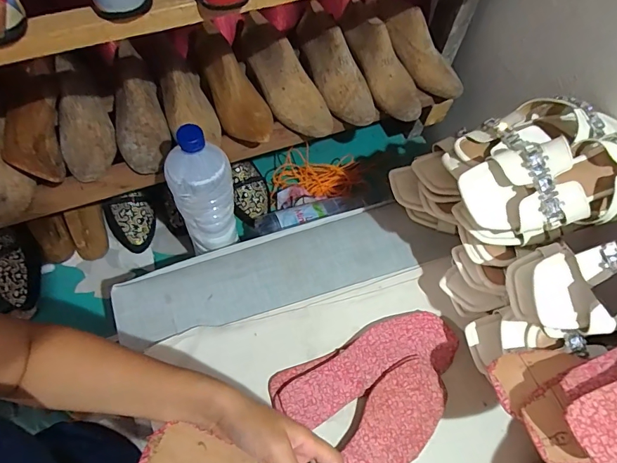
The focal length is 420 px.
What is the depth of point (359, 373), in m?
0.53
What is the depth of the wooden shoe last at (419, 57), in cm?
69.4
